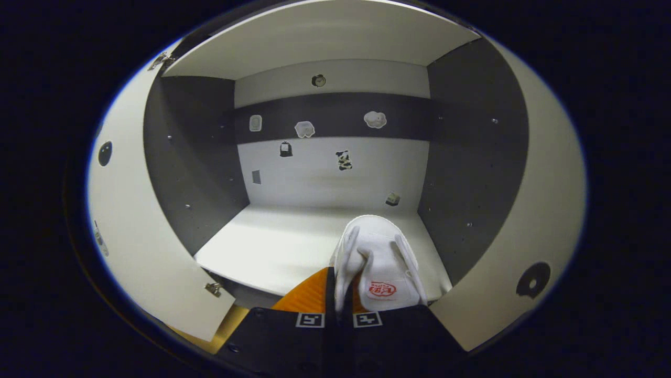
Tell me if the surface at x=364, y=316 is farther away than the surface at x=346, y=190.
Answer: no
Tell me if the surface at x=264, y=174 is farther away than the surface at x=274, y=237.
Answer: yes
Tell me if the surface at x=424, y=244 is farther away than the surface at x=332, y=188.
Answer: no
Guess how far the surface at x=257, y=147 is from the lens.
Answer: 397mm
how far is the surface at x=257, y=147 from the surface at x=332, y=188 in real life
Answer: 238mm
